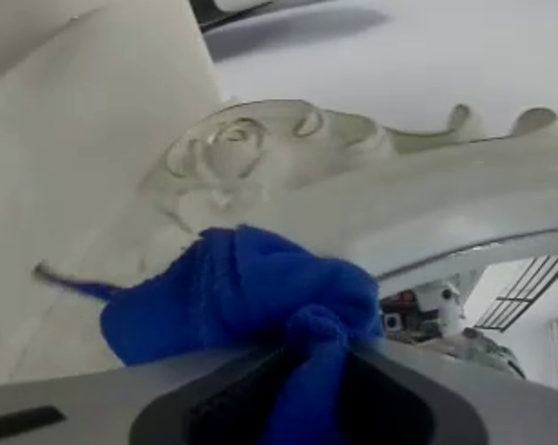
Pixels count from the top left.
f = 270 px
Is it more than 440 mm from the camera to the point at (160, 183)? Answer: no
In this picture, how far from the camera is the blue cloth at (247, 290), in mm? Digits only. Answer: 106
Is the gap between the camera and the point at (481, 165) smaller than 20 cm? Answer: yes
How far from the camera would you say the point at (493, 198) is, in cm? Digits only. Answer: 11.0
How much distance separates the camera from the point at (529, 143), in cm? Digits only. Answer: 11.4
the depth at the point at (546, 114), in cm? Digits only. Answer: 12.2
